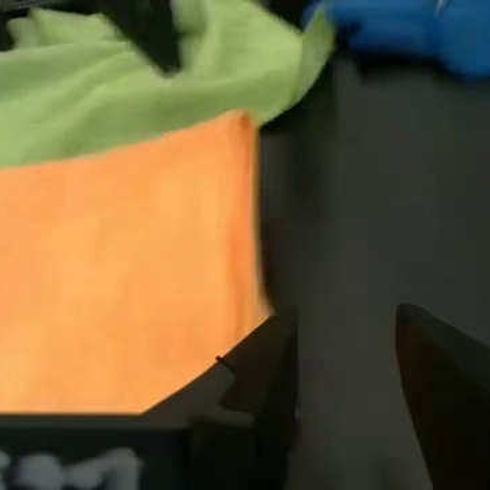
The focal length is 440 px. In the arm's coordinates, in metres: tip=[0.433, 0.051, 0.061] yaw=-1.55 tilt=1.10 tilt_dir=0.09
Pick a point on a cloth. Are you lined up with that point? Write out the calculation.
Cloth: pixel (74, 97)
Where the gripper would land if lowered straight down: (358, 420)
Error right in the picture ≈ -0.181 m
Error up in the picture ≈ 0.227 m
Picture right, in the arm's axes = (cos(yaw), sin(yaw)) = (cos(-1.55), sin(-1.55)) = (0.021, -1.000)
Picture up, in the arm's axes = (-sin(yaw), cos(yaw)) = (1.000, 0.021)
Move = error right · picture right + error up · picture up = -0.181 · (0.021, -1.000) + 0.227 · (1.000, 0.021) = (0.223, 0.186) m
Target = tip + move = (0.433, 0.051) + (0.223, 0.186) = (0.656, 0.237) m
Distance to move = √(0.223² + 0.186²) = 0.290 m
Lined up (within 0.02 m)? 0.290 ≥ 0.02, so no
